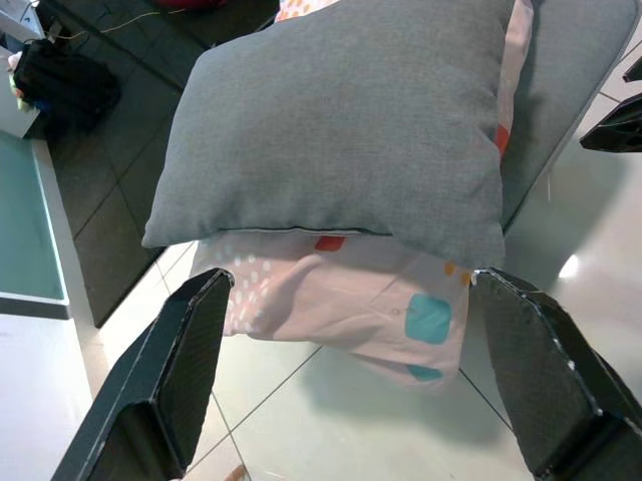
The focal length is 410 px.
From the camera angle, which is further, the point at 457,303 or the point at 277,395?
the point at 277,395

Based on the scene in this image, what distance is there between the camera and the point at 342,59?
1.150ft

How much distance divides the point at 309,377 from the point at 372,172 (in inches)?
30.12

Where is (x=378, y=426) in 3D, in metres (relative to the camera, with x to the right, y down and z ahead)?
(0.110, 0.406, 0.844)

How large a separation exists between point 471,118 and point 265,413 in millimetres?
912

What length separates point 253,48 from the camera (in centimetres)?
39.2

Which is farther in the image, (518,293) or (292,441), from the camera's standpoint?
(292,441)

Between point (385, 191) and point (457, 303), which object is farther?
point (457, 303)

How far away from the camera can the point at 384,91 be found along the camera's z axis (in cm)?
33.0

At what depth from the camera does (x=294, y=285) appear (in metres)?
0.448

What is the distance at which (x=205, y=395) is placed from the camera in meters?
0.090

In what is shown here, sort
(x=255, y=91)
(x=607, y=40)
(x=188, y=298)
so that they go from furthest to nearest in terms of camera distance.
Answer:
1. (x=607, y=40)
2. (x=255, y=91)
3. (x=188, y=298)

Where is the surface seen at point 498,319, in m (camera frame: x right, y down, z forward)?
(0.043, 0.021, 0.100)

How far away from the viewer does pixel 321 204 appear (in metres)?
0.341

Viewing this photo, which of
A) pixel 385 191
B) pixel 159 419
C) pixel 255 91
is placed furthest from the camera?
pixel 255 91

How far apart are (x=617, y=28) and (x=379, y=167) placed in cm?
40.1

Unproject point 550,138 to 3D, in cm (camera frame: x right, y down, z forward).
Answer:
(26.5, -11.1, 47.9)

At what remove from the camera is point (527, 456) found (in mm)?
84

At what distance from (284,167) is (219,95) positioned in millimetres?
112

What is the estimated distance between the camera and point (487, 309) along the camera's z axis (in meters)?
0.107

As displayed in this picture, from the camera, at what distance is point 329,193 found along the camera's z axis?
0.337m

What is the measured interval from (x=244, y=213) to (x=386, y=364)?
0.219 meters
